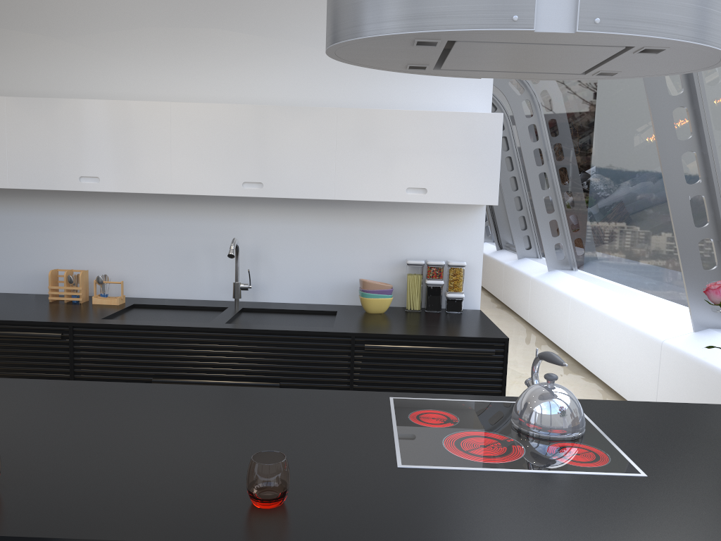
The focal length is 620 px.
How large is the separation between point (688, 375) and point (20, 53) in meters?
4.59

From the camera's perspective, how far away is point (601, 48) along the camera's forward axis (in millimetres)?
1603

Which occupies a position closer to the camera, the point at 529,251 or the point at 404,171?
the point at 404,171

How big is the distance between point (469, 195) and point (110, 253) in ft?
7.44

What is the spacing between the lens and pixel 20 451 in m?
1.62

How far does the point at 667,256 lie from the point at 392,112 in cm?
291

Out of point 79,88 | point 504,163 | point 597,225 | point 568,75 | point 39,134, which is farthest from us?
point 504,163

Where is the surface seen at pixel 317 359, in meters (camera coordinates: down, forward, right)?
(0.46, 3.20, -0.22)

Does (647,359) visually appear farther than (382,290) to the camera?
Yes

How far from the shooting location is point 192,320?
3.43 meters

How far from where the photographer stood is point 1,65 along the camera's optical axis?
3.83 m

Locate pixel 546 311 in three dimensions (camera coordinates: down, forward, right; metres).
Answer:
(0.47, 7.05, 2.10)

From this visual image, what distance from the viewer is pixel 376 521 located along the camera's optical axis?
4.37ft

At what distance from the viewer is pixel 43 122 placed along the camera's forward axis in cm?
353

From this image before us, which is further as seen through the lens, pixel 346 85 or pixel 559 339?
pixel 559 339

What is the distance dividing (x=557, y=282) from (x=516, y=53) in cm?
563

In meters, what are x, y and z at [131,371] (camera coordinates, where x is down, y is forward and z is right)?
(0.52, 3.21, -1.18)

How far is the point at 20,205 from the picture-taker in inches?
155

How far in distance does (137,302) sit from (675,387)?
11.4ft

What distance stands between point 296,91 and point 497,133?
49.1 inches

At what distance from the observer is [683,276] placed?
4.22 meters

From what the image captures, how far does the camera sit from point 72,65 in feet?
12.5

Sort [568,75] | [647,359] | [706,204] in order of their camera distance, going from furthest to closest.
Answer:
[647,359]
[706,204]
[568,75]
